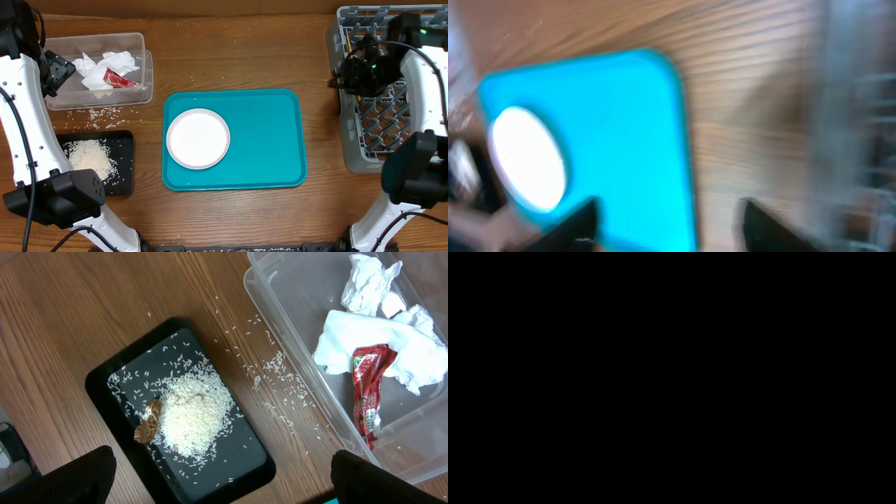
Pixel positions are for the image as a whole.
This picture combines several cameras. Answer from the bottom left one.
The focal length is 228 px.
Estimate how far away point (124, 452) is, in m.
0.348
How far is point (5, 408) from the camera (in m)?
0.397
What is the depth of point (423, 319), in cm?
29.5
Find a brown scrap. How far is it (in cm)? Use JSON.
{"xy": [147, 422], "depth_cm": 34.9}
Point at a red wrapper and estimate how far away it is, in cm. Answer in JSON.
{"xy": [367, 384], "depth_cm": 29.6}
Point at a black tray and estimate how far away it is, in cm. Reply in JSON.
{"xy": [235, 455], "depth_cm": 36.0}
